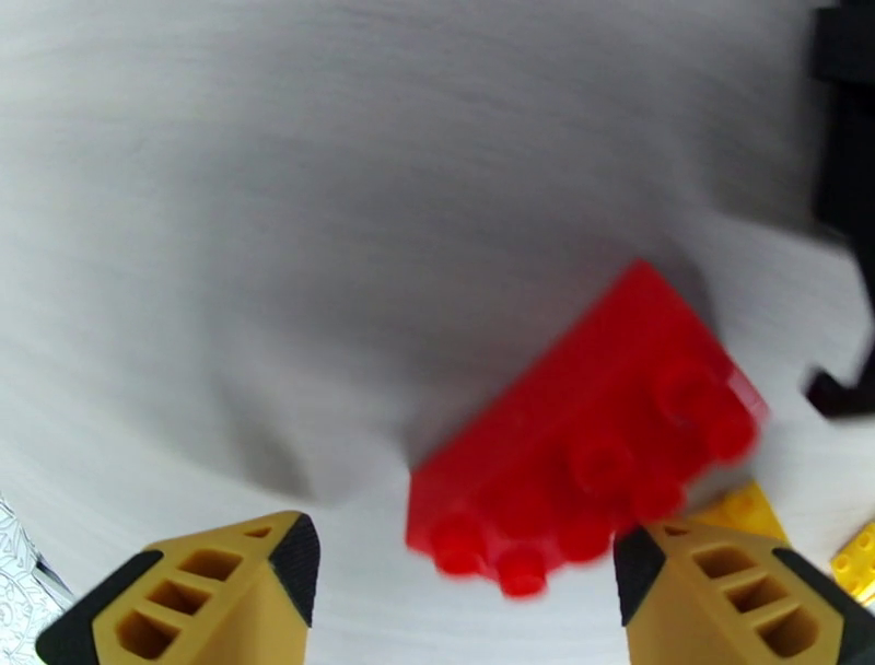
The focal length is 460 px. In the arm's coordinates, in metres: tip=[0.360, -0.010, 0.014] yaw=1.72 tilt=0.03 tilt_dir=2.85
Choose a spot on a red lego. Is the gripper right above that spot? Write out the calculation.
Red lego: pixel (591, 439)
Spot straight below the gripper: (461, 521)
Gap right in the image ≈ 0.017 m
Gap up in the image ≈ 0.043 m
Image right, in the arm's axes = (cos(yaw), sin(yaw)) = (cos(1.72), sin(1.72)) = (-0.149, 0.989)
Image up, in the arm's axes = (-sin(yaw), cos(yaw)) = (-0.989, -0.149)
Move = gap right × image right + gap up × image up = 0.017 × (-0.149, 0.989) + 0.043 × (-0.989, -0.149) = (-0.045, 0.010) m
Target = tip + move = (0.360, -0.010) + (-0.045, 0.010) = (0.315, 0.000) m
Distance to move = √((-0.045)² + 0.010²) = 0.046 m
Lined up (within 0.02 m)? 0.046 ≥ 0.02, so no
